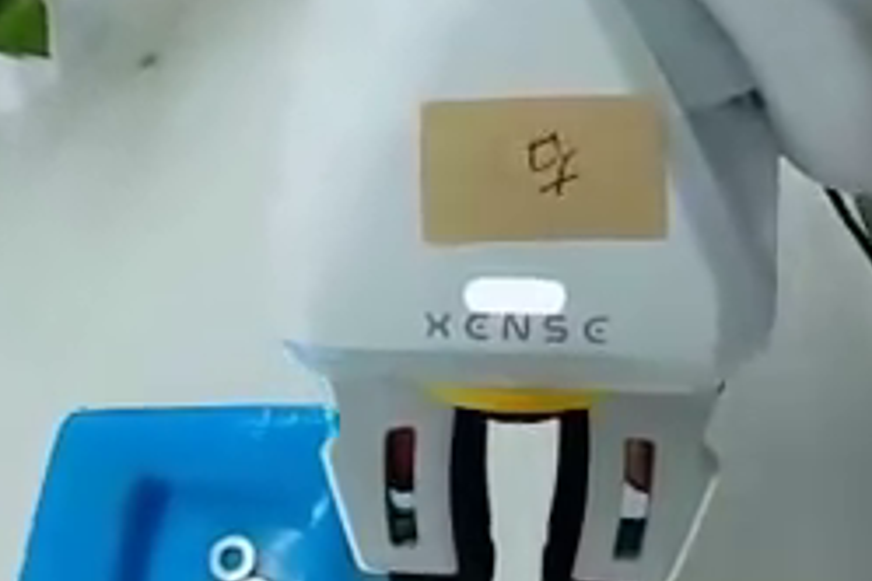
the tan label grasp width (mm) = 15
length estimate for the tan label (mm) = 26
